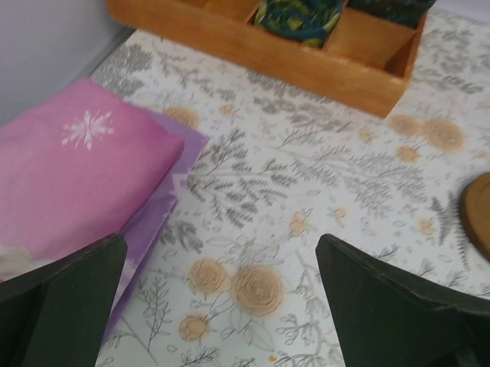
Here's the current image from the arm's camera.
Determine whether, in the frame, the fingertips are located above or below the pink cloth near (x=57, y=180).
Below
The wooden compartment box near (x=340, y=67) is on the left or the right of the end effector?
Right
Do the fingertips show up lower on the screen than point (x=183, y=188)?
Yes
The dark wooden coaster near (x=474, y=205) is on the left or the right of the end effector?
Right
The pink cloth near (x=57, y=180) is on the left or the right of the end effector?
Left
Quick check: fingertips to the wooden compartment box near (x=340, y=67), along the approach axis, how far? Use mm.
220 mm
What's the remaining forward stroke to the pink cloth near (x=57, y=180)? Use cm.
7.8 cm
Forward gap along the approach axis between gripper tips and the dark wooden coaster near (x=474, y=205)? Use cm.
9.8 cm
